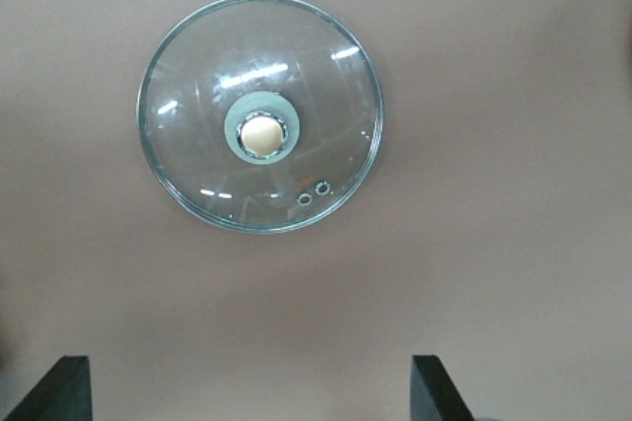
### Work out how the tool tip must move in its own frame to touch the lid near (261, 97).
0.013 meters to the left / 0.093 meters up / 0.346 meters forward.

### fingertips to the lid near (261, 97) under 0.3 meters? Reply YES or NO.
NO.

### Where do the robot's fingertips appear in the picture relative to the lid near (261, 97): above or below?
Below.

